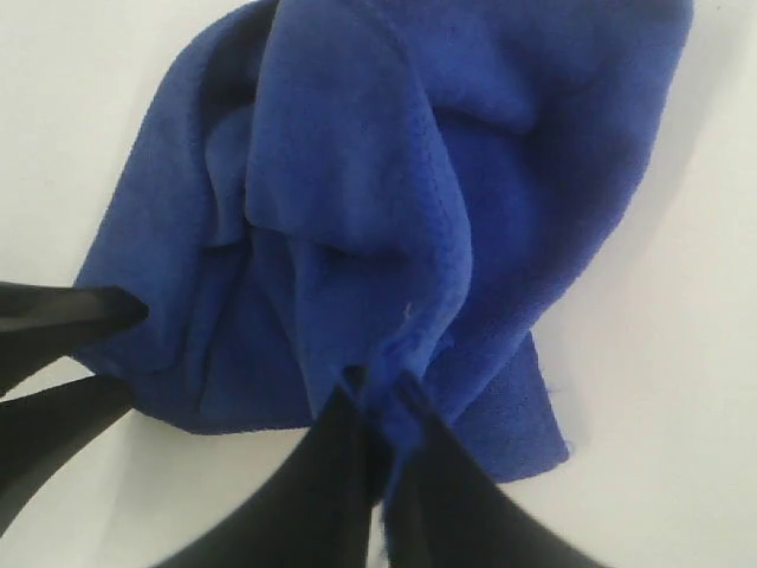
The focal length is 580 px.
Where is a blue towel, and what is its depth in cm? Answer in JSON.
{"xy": [345, 198], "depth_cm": 18.6}
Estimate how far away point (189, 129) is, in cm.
23.6
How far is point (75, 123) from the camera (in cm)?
30.6
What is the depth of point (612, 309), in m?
0.224
